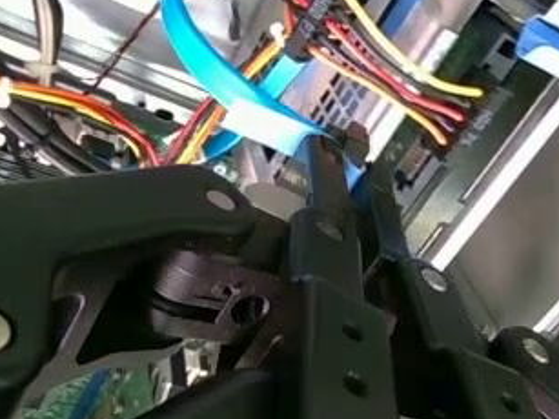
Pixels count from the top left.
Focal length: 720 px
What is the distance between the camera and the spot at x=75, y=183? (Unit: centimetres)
10.0
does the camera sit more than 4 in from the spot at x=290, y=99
yes
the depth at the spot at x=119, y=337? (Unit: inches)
4.2
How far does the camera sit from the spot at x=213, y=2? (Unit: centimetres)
31.8
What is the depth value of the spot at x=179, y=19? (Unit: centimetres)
16.4
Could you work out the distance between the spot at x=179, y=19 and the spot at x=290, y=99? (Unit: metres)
0.100
